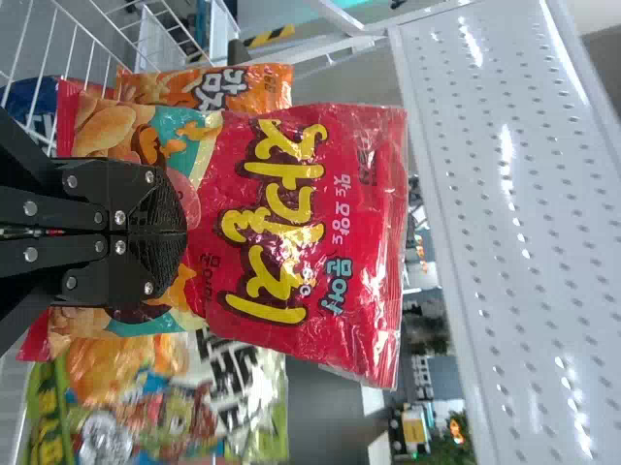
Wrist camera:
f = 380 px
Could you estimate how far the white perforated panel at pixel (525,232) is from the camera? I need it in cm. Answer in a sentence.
The white perforated panel at pixel (525,232) is at a depth of 35.8 cm.
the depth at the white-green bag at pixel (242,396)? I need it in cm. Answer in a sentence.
The white-green bag at pixel (242,396) lies at roughly 35.7 cm from the camera.
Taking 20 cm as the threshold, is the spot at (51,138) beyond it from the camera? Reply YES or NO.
YES.
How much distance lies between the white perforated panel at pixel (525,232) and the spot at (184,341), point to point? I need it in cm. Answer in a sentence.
Going straight from the white perforated panel at pixel (525,232) to the spot at (184,341) covers 33.5 cm.
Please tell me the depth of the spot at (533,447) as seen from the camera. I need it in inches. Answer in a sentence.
The distance from the camera to the spot at (533,447) is 11.7 in.
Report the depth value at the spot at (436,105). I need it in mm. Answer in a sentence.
In camera coordinates, the spot at (436,105) has a depth of 424 mm.
